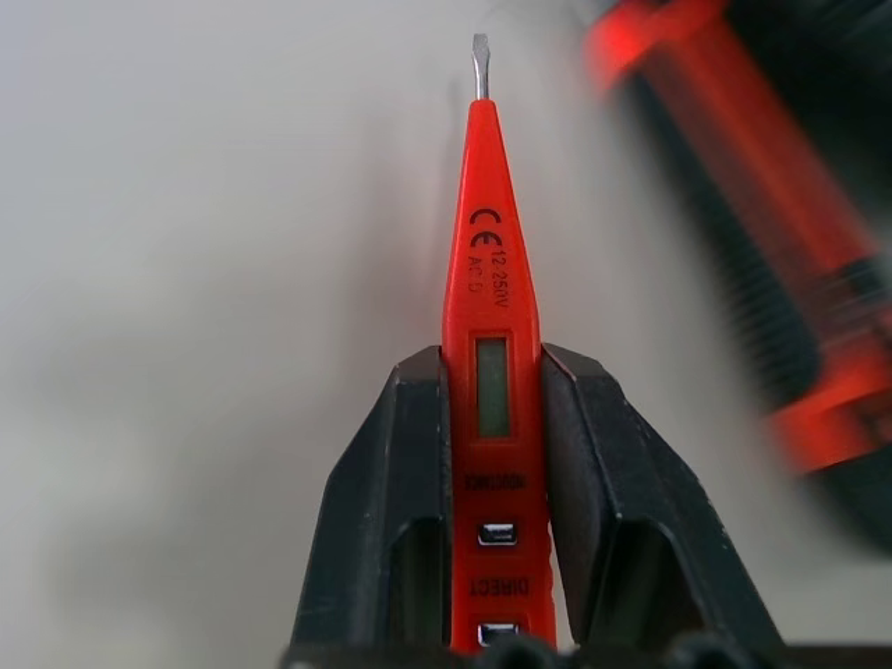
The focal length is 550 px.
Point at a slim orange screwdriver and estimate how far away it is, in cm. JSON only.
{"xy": [491, 319], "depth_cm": 8.9}
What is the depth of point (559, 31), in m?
0.128
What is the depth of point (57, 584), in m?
0.082
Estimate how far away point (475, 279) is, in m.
0.092
